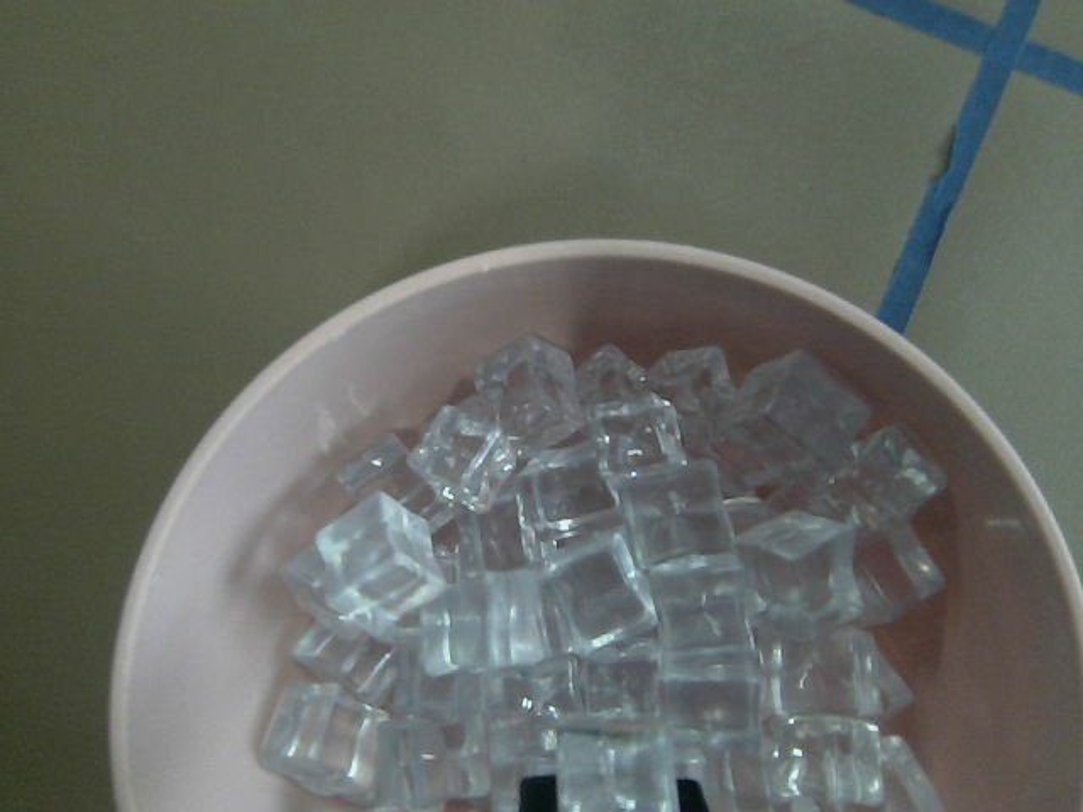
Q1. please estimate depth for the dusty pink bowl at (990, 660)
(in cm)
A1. 18.0

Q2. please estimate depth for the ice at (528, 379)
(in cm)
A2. 20.7

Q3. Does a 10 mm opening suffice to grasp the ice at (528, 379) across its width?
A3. No.

